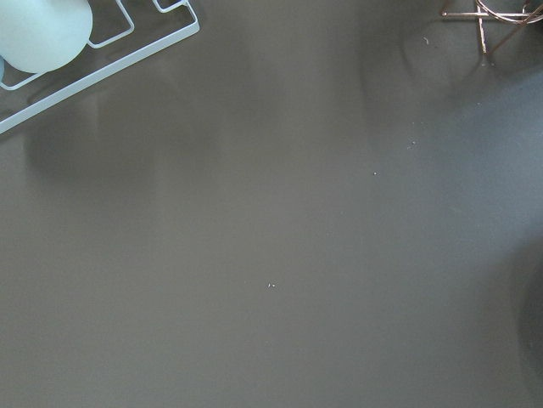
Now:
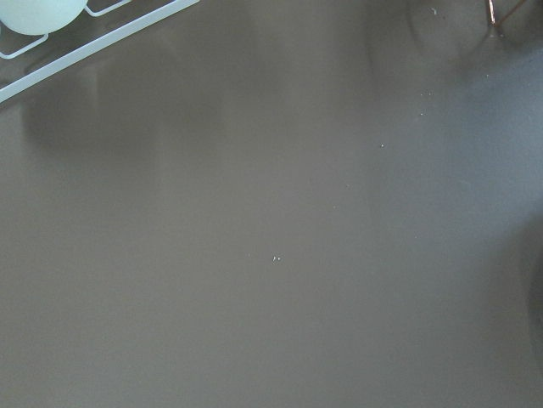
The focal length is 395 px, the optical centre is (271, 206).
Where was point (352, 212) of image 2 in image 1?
[346, 238]
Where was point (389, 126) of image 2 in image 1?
[382, 154]
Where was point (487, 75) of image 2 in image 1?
[478, 103]
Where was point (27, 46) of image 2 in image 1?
[29, 78]
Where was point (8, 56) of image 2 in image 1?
[10, 87]
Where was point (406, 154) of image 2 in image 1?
[399, 181]
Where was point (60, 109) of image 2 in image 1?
[61, 138]
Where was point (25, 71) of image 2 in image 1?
[27, 102]
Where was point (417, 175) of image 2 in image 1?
[410, 202]
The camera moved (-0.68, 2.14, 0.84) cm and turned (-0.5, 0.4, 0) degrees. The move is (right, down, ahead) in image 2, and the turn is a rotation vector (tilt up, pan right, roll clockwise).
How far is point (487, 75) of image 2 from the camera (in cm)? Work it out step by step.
Same point in image 1: (478, 103)
Lens distortion: small
Without the rotation = (478, 103) rotated by (0.5, -0.4, 0) degrees = (475, 100)
Parallax in y = 100 - 75 = 25 px
Pixels from centre = 100 - 206 = -106 px
Depth = (focal length * move down - pixels from centre * move ahead) / parallax = (395 * 2.14 - (-106) * 0.84) / 25 = (845.3 - (-89.04)) / 25 = 934.34 / 25 = 37.4 cm
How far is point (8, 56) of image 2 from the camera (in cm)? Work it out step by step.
Same point in image 1: (10, 87)
Lens distortion: small
Without the rotation = (10, 87) rotated by (0.5, -0.4, 0) degrees = (5, 83)
Parallax in y = 83 - 56 = 27 px
Pixels from centre = 83 - 206 = -123 px
Depth = (focal length * move down - pixels from centre * move ahead) / parallax = (395 * 2.14 - (-123) * 0.84) / 27 = (845.3 - (-103.32)) / 27 = 948.62 / 27 = 35.1 cm
